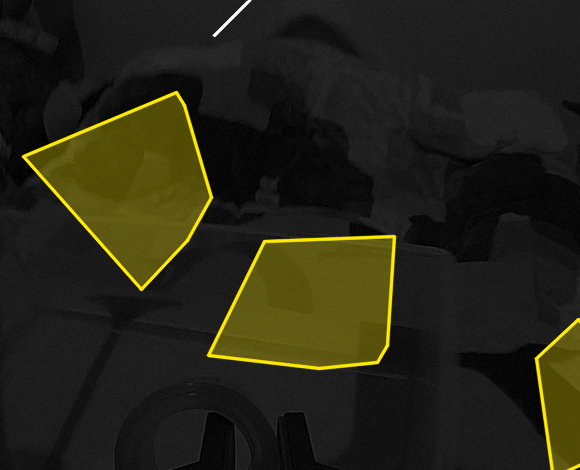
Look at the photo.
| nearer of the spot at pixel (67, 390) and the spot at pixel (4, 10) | The spot at pixel (67, 390). |
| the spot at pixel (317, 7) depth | 59.6 in. |
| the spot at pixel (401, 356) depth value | 10.1 in. |
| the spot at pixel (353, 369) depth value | 10.0 in. |
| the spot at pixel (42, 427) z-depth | 8.8 in. |
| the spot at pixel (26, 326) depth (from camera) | 11.1 in. |
